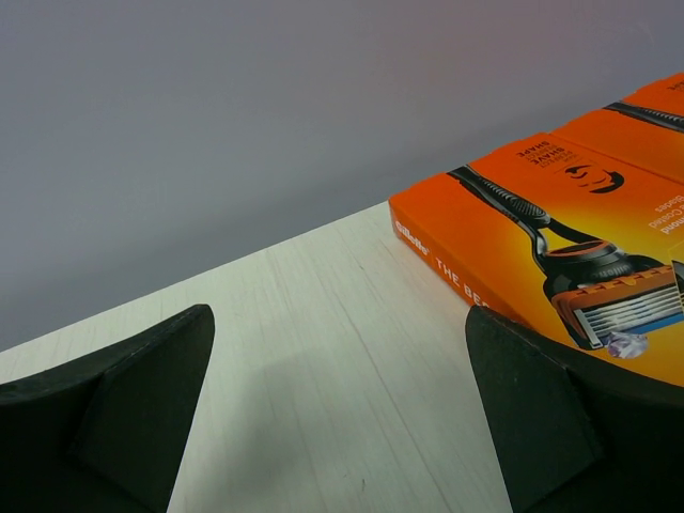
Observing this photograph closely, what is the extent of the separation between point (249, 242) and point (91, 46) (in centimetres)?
13.9

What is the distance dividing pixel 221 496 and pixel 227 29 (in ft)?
0.69

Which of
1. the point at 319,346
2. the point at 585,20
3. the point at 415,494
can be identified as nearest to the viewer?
the point at 415,494

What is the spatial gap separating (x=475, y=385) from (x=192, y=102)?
0.20 m

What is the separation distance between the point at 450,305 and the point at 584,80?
0.725 ft

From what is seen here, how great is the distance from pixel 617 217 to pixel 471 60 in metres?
0.15

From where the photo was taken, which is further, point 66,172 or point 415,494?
point 66,172

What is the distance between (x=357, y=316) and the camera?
0.18 metres

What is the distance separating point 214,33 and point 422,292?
0.17 metres

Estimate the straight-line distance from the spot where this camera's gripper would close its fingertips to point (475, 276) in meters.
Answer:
0.05

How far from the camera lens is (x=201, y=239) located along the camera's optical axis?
274mm

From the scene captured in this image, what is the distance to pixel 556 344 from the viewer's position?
10.1 cm

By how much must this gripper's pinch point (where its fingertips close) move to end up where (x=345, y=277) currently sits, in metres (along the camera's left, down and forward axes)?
(-0.006, -0.008, 0.057)

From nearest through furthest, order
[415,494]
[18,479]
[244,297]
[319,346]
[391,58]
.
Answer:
[18,479]
[415,494]
[319,346]
[244,297]
[391,58]

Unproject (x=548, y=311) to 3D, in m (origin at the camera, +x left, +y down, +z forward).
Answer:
(-0.067, 0.018, 0.134)

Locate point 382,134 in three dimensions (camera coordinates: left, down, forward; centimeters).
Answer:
(-2.7, -7.8, 27.1)

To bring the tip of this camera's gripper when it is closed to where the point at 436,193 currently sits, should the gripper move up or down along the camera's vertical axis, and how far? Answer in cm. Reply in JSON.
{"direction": "up", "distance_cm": 4.8}

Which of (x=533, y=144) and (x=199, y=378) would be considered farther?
(x=533, y=144)

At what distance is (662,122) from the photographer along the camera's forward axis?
0.20 m

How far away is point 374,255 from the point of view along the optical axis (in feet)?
0.70

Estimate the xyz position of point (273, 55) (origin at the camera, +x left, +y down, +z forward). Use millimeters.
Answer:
(36, -107, 225)

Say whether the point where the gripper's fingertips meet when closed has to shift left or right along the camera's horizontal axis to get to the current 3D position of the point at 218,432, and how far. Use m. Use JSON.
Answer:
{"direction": "left", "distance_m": 0.042}

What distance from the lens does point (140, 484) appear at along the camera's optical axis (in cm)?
9.7

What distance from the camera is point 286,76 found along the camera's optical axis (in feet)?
0.77

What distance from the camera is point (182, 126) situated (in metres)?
0.23

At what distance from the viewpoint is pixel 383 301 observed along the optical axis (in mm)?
188

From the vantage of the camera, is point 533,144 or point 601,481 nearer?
point 601,481
